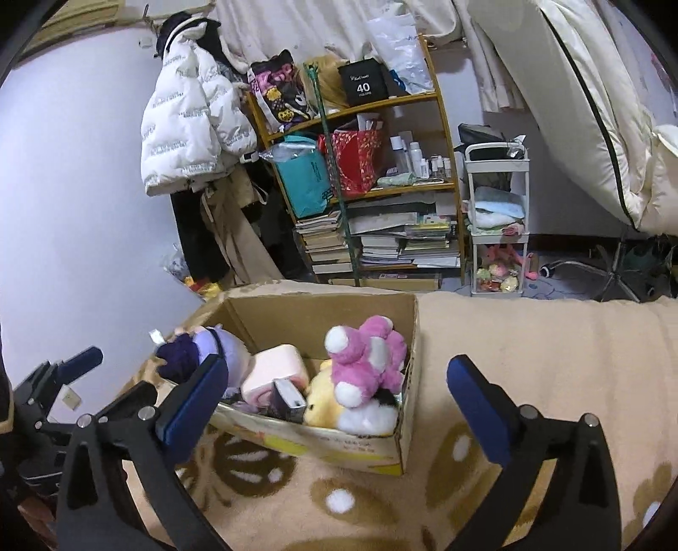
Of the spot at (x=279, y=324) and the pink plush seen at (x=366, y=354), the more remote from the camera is the spot at (x=279, y=324).
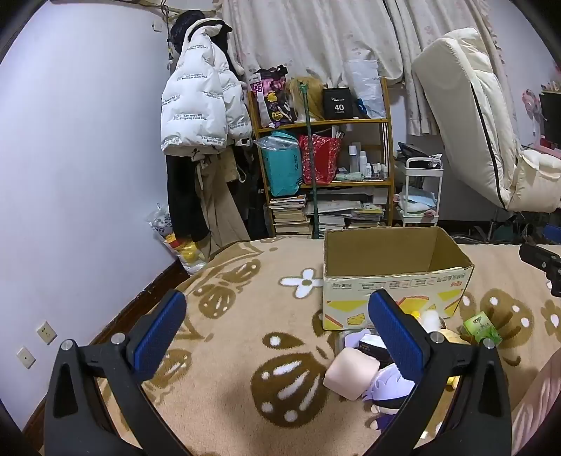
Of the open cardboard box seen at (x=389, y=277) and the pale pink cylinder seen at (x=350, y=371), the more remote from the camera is the open cardboard box.
